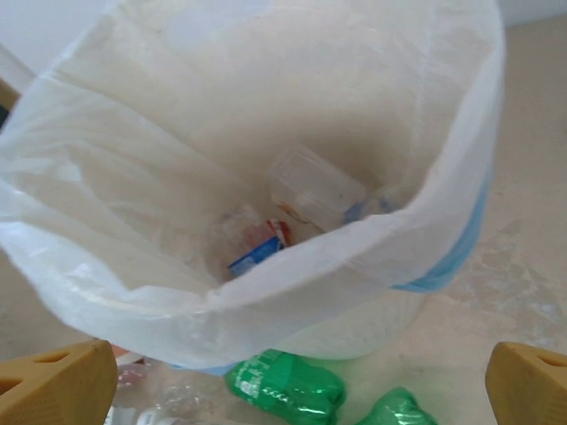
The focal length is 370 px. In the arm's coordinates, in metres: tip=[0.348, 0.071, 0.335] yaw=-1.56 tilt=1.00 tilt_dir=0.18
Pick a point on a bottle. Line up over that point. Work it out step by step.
Bottle: at (303, 393)
Going straight down, the gripper lands at: (384, 410)
Gap right in the picture ≈ -0.072 m
Gap up in the picture ≈ 0.016 m
Picture right, in the arm's axes = (cos(yaw), sin(yaw)) = (cos(-1.56), sin(-1.56)) = (0.011, -1.000)
Picture up, in the arm's axes = (-sin(yaw), cos(yaw)) = (1.000, 0.011)
Move = gap right × picture right + gap up × picture up = -0.072 × (0.011, -1.000) + 0.016 × (1.000, 0.011) = (0.015, 0.072) m
New position = tip + move = (0.348, 0.071) + (0.015, 0.072) = (0.363, 0.143) m
Distance to move = √(0.015² + 0.072²) = 0.074 m
Already lined up (within 0.02 m)? 0.074 ≥ 0.02, so no
